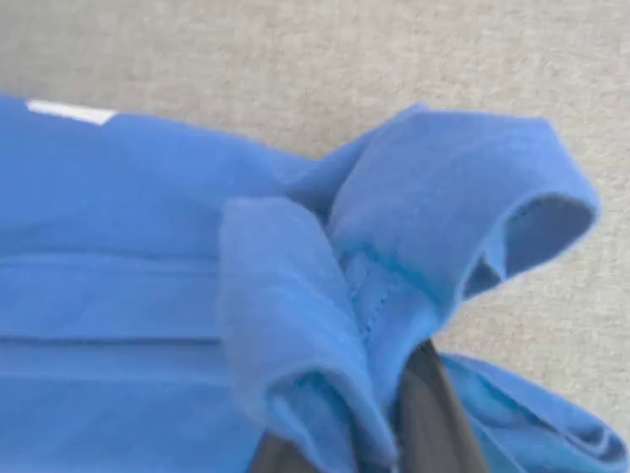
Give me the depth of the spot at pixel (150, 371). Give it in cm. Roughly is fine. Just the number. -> 14
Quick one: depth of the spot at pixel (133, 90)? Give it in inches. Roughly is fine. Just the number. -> 6
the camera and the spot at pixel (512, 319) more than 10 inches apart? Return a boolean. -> False
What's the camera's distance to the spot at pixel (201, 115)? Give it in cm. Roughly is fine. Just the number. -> 14
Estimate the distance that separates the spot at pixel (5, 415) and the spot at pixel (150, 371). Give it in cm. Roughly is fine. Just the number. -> 5
